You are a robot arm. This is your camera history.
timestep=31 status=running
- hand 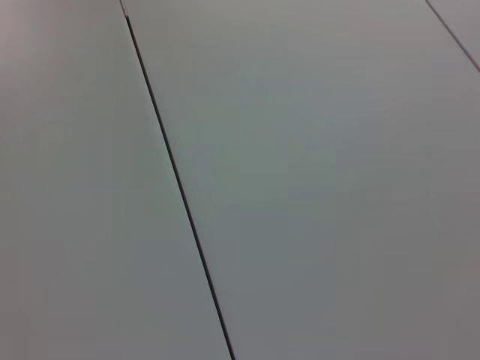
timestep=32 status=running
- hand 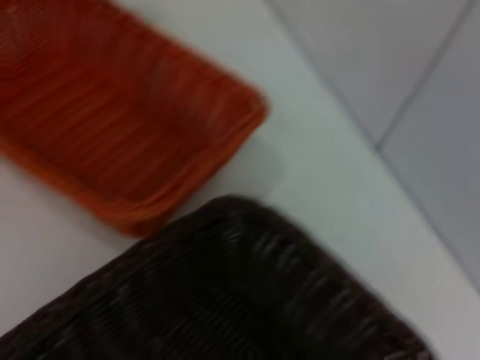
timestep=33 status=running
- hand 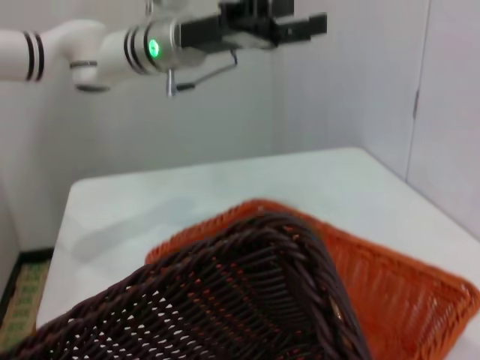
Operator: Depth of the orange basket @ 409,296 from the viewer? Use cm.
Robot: 47.4 cm
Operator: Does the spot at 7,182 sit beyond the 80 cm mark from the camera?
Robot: yes
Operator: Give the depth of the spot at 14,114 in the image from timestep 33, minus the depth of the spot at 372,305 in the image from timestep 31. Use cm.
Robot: 84.8 cm
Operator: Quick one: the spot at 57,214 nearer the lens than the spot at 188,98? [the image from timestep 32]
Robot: yes
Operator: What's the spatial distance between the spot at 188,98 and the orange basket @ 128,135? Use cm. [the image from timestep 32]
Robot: 7.3 cm
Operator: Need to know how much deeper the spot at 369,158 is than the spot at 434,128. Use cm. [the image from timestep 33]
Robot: 19.7 cm
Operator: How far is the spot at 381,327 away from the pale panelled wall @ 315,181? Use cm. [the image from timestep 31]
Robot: 15.0 cm
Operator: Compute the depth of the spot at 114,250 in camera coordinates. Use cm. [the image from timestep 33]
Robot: 64.3 cm
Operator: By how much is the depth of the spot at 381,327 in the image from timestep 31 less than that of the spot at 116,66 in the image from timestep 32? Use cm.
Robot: 10.7 cm
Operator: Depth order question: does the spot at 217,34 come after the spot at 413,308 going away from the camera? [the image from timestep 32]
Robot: yes
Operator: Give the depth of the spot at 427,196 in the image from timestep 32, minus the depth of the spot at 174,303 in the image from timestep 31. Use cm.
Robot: 9.9 cm
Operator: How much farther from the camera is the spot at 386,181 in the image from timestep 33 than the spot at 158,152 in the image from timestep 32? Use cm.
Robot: 33.8 cm
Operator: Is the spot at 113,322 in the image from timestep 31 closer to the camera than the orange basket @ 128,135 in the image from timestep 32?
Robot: yes
